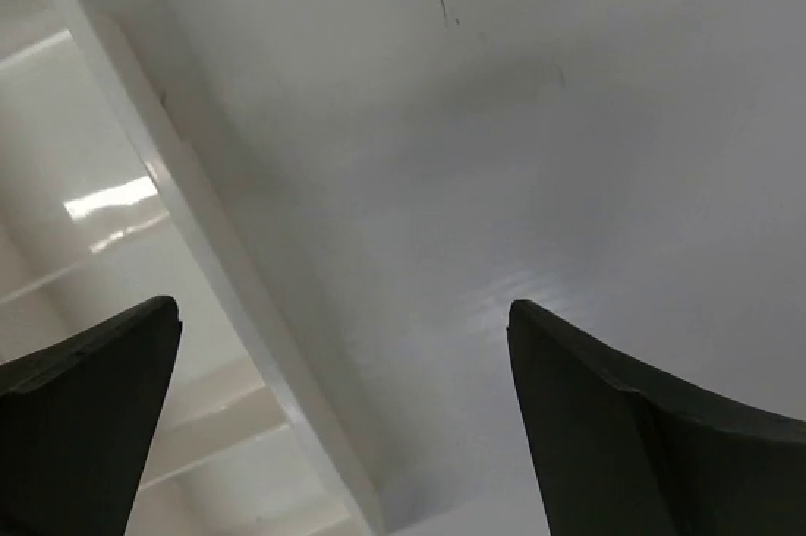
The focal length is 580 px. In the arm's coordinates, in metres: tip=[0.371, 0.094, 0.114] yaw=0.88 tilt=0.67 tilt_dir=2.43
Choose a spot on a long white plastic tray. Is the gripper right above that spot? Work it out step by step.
Long white plastic tray: pixel (49, 202)
Where the gripper would land: (347, 238)
Offset right in the picture ~ -0.123 m
Offset up in the picture ~ 0.016 m
Picture right, in the arm's axes = (cos(yaw), sin(yaw)) = (cos(0.88), sin(0.88)) = (0.637, 0.771)
Picture up, in the arm's axes = (-sin(yaw), cos(yaw)) = (-0.771, 0.637)
Move = offset right * picture right + offset up * picture up = -0.123 * (0.637, 0.771) + 0.016 * (-0.771, 0.637) = (-0.091, -0.085) m
Target = tip + move = (0.371, 0.094) + (-0.091, -0.085) = (0.280, 0.009) m
Distance to move = sqrt((-0.091)**2 + (-0.085)**2) = 0.125 m
Lined up (within 0.02 m)? 0.125 >= 0.02, so no
